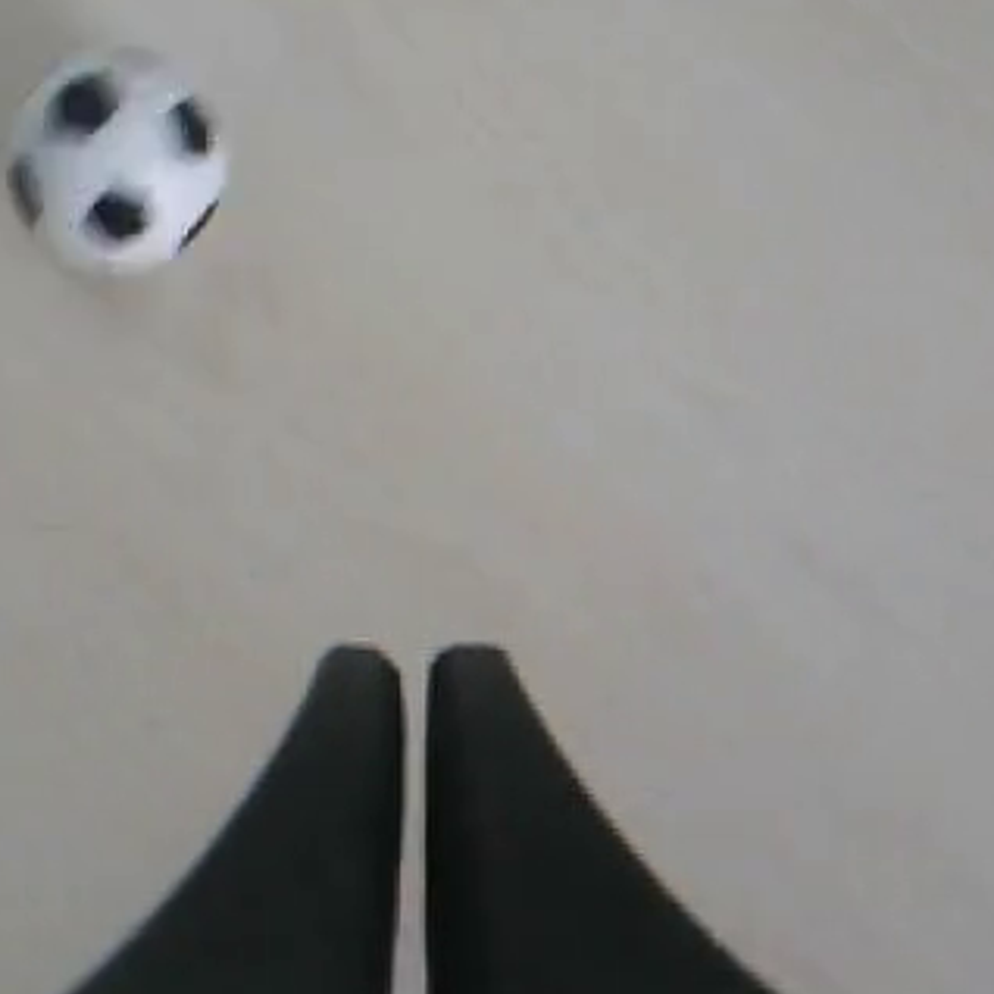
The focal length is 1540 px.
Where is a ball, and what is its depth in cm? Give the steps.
Location: (114, 164)
Opposite edges: (41, 88), (193, 240)
Size in the image = √((193 − 41)² + (240 − 88)²) = 215 px
Real size ≈ 3.8 cm
Distance = focal length × real size / size in the image = 1540 × 3.8 / 215 = 27.2 cm
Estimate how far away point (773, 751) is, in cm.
24.5
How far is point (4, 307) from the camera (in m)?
0.263
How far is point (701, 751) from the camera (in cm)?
24.5
